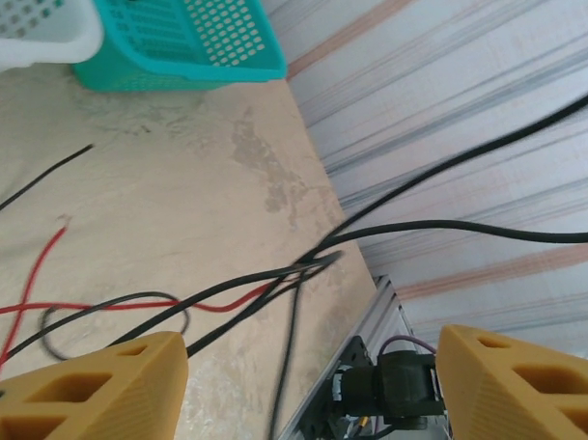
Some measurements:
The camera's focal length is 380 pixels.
The horizontal offset in the image from the tool tip to the white basket seen at column 50, row 22 is 19 cm left.
The axial distance from the jaws to the white basket seen at column 50, row 22 is 23 cm.
